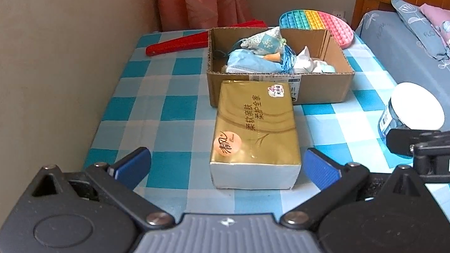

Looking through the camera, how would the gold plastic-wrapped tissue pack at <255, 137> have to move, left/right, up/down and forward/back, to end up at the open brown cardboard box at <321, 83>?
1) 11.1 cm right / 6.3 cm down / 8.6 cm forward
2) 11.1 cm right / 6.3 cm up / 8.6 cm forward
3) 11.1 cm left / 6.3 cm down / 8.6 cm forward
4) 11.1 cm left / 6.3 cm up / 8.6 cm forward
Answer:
2
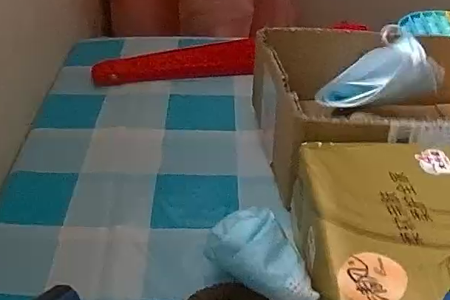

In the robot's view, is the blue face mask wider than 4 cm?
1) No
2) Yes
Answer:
1
